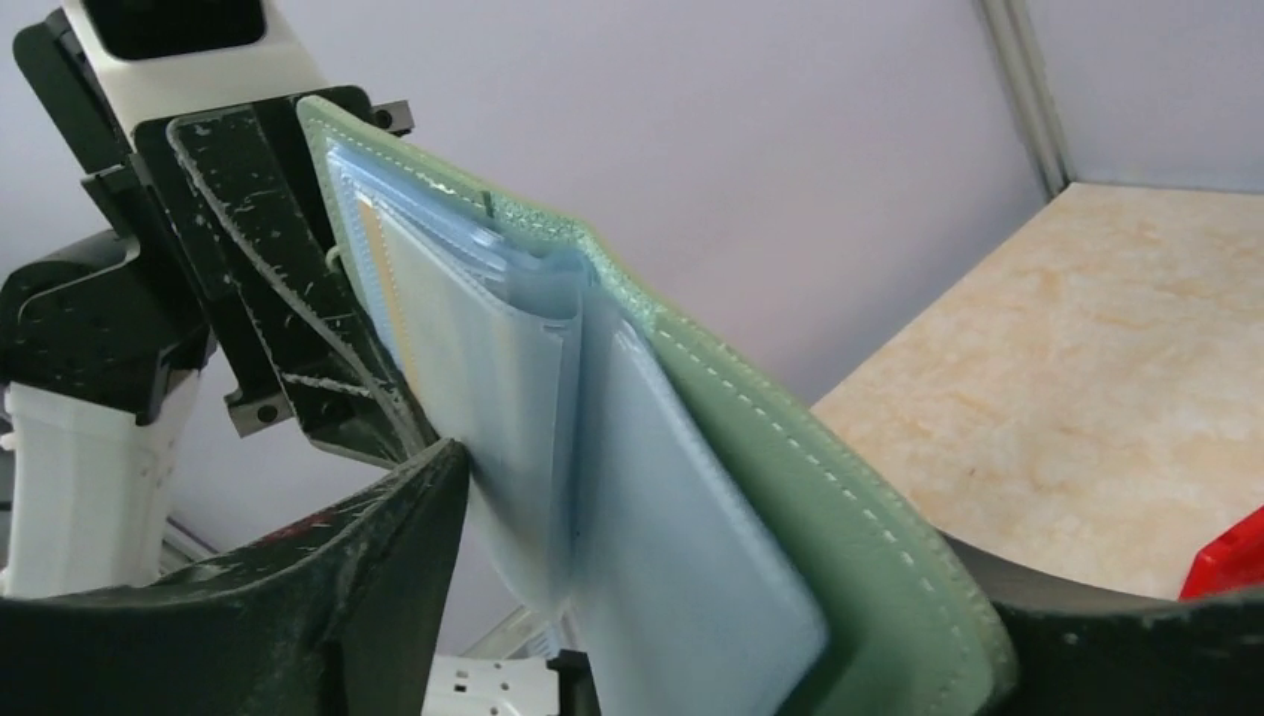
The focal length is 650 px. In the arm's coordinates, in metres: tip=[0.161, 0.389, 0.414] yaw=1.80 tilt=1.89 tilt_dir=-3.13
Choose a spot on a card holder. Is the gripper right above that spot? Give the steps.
Card holder: at (777, 449)
Where the gripper would land: (615, 451)
Error right in the picture ≈ 0.040 m
Error up in the picture ≈ -0.065 m
Picture right, in the arm's axes = (cos(yaw), sin(yaw)) = (cos(1.80), sin(1.80)) = (-0.227, 0.974)
Picture up, in the arm's axes = (-sin(yaw), cos(yaw)) = (-0.974, -0.227)
Move = error right × picture right + error up × picture up = 0.040 × (-0.227, 0.974) + (-0.065) × (-0.974, -0.227) = (0.054, 0.054) m
New position = tip + move = (0.161, 0.389) + (0.054, 0.054) = (0.215, 0.443) m
Distance to move = √(0.054² + 0.054²) = 0.076 m
Lined up (within 0.02 m)? 0.076 ≥ 0.02, so no
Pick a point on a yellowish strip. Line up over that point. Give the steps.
Yellowish strip: at (380, 285)
Where the gripper would land: (615, 451)
Error right in the picture ≈ -0.024 m
Error up in the picture ≈ 0.012 m
Picture right, in the arm's axes = (cos(yaw), sin(yaw)) = (cos(1.80), sin(1.80)) = (-0.227, 0.974)
Picture up, in the arm's axes = (-sin(yaw), cos(yaw)) = (-0.974, -0.227)
Move = error right × picture right + error up × picture up = -0.024 × (-0.227, 0.974) + 0.012 × (-0.974, -0.227) = (-0.006, -0.026) m
New position = tip + move = (0.161, 0.389) + (-0.006, -0.026) = (0.155, 0.363) m
Distance to move = √((-0.006)² + (-0.026)²) = 0.027 m
Lined up already (within 0.02 m)? 0.027 ≥ 0.02, so no
